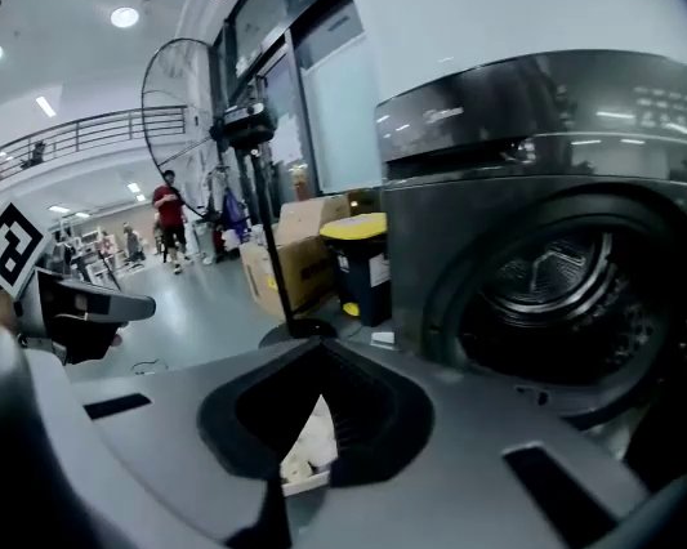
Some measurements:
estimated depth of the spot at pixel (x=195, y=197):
377cm.
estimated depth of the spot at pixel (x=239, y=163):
248cm.
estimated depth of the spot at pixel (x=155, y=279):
232cm.
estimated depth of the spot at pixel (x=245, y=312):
134cm.
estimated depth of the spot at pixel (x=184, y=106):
267cm.
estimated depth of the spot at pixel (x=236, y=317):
128cm.
